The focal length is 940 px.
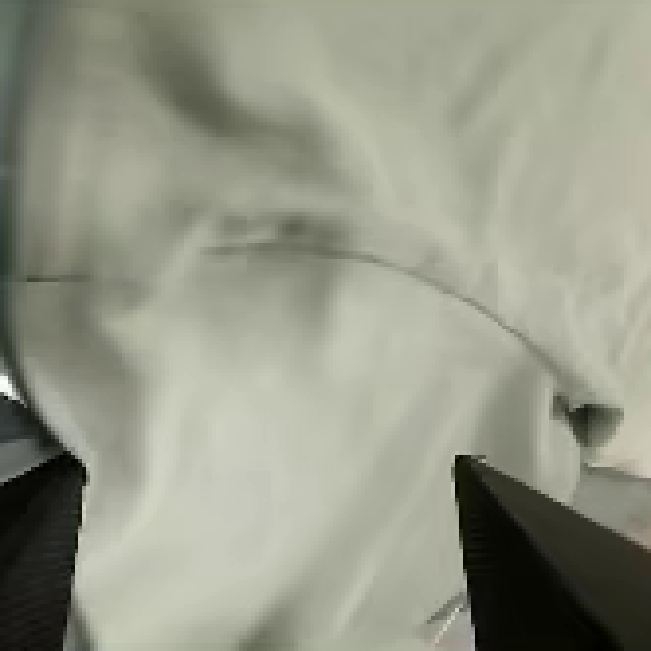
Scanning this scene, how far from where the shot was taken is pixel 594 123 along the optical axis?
243 mm

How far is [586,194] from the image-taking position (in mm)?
260

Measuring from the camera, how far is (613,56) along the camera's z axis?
233 millimetres

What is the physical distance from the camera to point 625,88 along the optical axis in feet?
0.80

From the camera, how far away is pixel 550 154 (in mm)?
238

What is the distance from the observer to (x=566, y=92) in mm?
227
